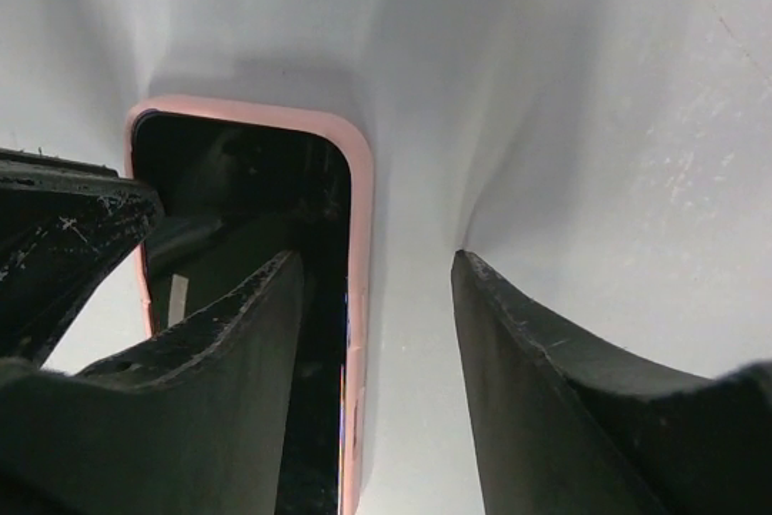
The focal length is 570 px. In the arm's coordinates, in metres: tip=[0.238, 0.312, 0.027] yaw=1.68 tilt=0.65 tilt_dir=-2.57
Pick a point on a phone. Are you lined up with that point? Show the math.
Phone: at (254, 180)
Where the gripper would land if lowered straight down: (391, 237)
Error right in the image ~ -0.035 m
Error up in the image ~ 0.017 m
Image right, in the arm's axes = (cos(yaw), sin(yaw)) = (cos(1.68), sin(1.68)) = (-0.109, 0.994)
Image up, in the arm's axes = (-sin(yaw), cos(yaw)) = (-0.994, -0.109)
Move = error right * image right + error up * image up = -0.035 * (-0.109, 0.994) + 0.017 * (-0.994, -0.109) = (-0.013, -0.037) m
New position = tip + move = (0.238, 0.312) + (-0.013, -0.037) = (0.225, 0.275) m
Length of the move = sqrt((-0.013)**2 + (-0.037)**2) = 0.039 m
Lined up (within 0.02 m)? 0.039 >= 0.02, so no
